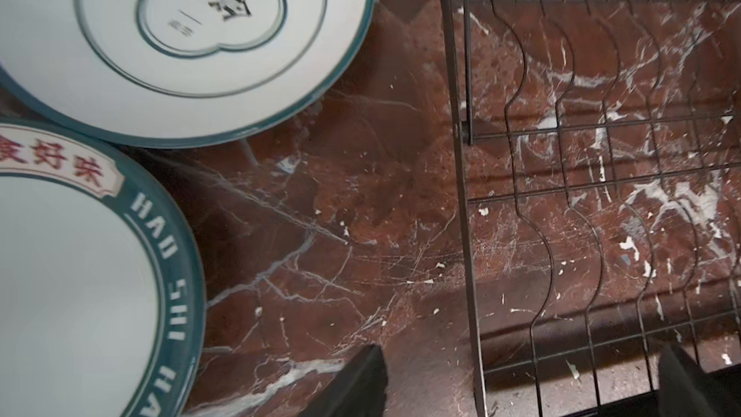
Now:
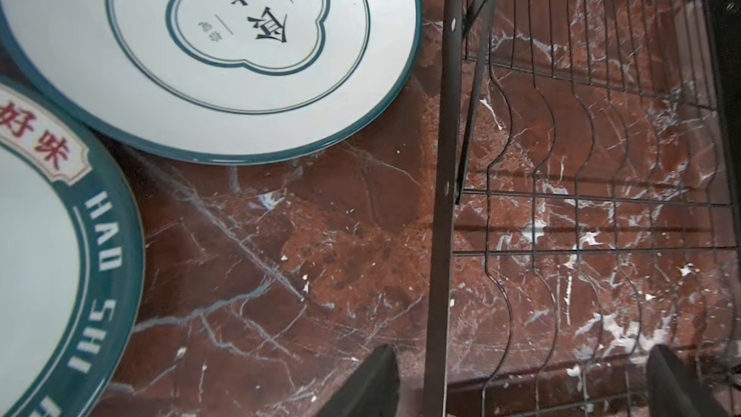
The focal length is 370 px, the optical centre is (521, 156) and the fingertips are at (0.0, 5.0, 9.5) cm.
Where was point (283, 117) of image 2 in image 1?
[270, 86]
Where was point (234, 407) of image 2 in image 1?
[317, 344]
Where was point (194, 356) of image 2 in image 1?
[270, 312]
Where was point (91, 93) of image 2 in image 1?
[98, 112]
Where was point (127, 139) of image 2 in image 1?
[141, 142]
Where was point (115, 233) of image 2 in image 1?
[163, 225]
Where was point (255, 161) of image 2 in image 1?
[257, 129]
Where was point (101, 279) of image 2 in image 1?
[168, 265]
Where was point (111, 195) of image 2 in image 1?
[148, 195]
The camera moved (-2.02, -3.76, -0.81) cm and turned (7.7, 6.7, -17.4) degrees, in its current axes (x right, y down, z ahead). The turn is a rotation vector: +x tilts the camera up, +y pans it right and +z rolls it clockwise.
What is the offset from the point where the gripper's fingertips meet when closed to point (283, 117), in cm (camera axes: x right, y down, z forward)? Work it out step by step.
In image 1: (270, 86)
Lens distortion: small
Corrected for the turn = (270, 86) rotated by (-7.7, -6.7, 17.4) degrees = (239, 50)
Parallax in y = 50 - 117 = -67 px
Pixels from centre = 50 - 156 = -106 px
Depth = (focal length * move down - pixels from centre * move ahead) / parallax = (370 * (-3.76) - (-106) * (-0.81)) / (-67) = (-1391.2 - 85.86) / (-67) = -1477.06 / (-67) = 22.0 cm
Right of the camera ~ -14.2 cm
Down from the camera ~ -2.2 cm
From the fingertips = (right, down, depth) - fingertips = (-14.2, -2.2, 22.0) - (0.0, 5.0, 9.5) = (-14.2, -7.2, 12.5) cm
If I closed now, would that point be between the fingertips? no
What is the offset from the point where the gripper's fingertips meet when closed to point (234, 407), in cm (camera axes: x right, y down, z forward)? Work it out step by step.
In image 1: (317, 344)
Lens distortion: small
Corrected for the turn = (317, 344) rotated by (-7.7, -6.7, 17.4) degrees = (174, 340)
Parallax in y = 340 - 407 = -67 px
Pixels from centre = 340 - 156 = 184 px
Depth = (focal length * move down - pixels from centre * move ahead) / parallax = (370 * (-3.76) - 184 * (-0.81)) / (-67) = (-1391.2 - (-149.04)) / (-67) = -1242.16 / (-67) = 18.5 cm
Right of the camera ~ -14.4 cm
Down from the camera ~ 11.8 cm
From the fingertips = (right, down, depth) - fingertips = (-14.4, 11.8, 18.5) - (0.0, 5.0, 9.5) = (-14.4, 6.8, 9.0) cm
If I closed now, would that point be between the fingertips? no
